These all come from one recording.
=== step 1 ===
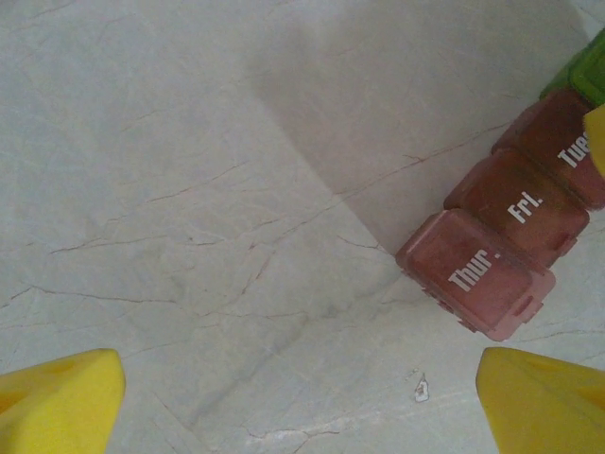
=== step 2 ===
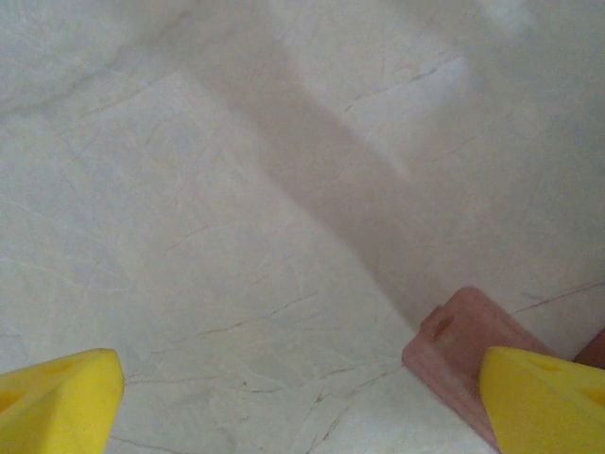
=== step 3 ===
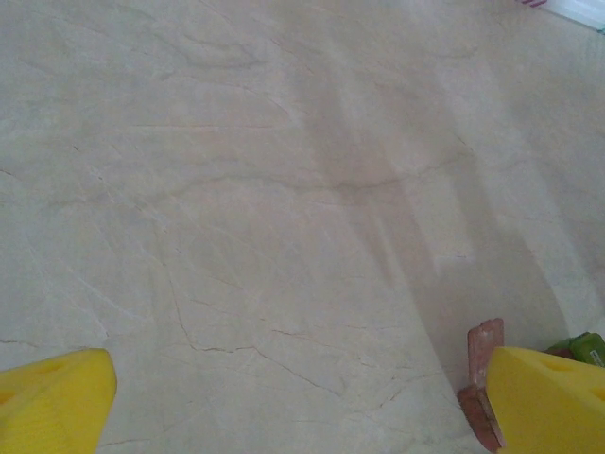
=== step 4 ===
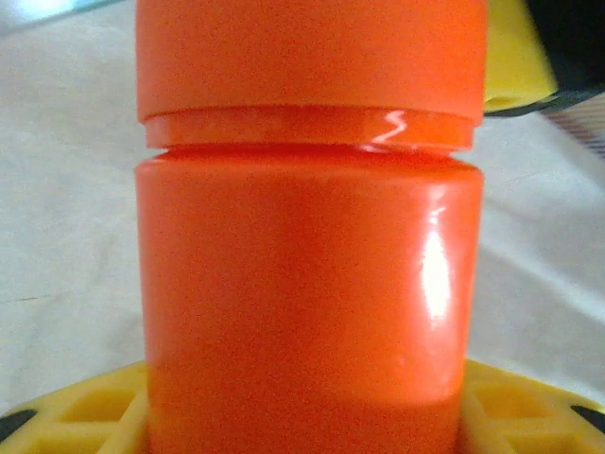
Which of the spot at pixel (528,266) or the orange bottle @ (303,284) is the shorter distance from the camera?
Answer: The orange bottle @ (303,284).
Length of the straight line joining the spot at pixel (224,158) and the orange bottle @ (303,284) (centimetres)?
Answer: Around 2.0 centimetres.
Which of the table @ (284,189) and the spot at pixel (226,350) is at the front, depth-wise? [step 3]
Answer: The spot at pixel (226,350).
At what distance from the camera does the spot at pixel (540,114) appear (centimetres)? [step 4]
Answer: Around 51.8 centimetres.
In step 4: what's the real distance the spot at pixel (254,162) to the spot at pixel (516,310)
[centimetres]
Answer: Around 37.3 centimetres.
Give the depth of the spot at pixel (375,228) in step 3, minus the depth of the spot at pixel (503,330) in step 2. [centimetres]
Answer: 16.5 centimetres.
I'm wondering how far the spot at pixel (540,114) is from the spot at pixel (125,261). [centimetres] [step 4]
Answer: Around 56.1 centimetres.
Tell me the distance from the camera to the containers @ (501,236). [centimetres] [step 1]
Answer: Around 12.3 centimetres.
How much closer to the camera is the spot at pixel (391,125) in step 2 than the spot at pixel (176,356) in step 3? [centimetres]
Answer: 9.0 centimetres.
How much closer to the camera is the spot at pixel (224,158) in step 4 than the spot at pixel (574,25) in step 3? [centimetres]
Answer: 42.2 centimetres.
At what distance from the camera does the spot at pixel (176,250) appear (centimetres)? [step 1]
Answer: Around 14.9 centimetres.
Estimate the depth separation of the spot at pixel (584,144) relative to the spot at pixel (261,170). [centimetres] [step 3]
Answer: Around 10.5 centimetres.
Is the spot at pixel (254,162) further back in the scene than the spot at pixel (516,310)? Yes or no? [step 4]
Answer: No.
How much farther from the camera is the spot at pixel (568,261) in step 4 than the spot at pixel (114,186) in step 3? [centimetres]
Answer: 14.8 centimetres.
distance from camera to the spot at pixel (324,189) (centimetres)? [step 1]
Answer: Around 14.9 centimetres.
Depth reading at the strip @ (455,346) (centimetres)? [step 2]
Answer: Around 11.4 centimetres.
